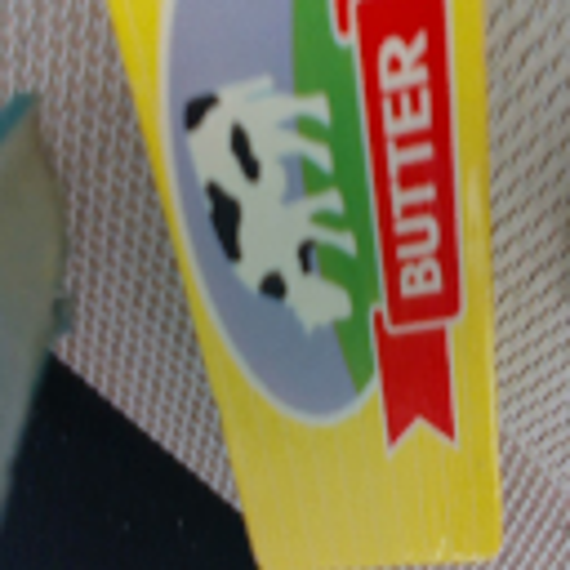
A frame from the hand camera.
camera to the spot at (527, 20) distance pls
In millimetres, please. A rough figure will do. Leave out the unit.
Answer:
68
The spot at (549, 118) is how far from the camera? In millimetres, please. A rough figure will do. Leave out the unit.
Answer:
74
For this image, determine the depth of the spot at (527, 233). In millimetres, please. A rough figure will do. Leave out the unit.
Answer:
81
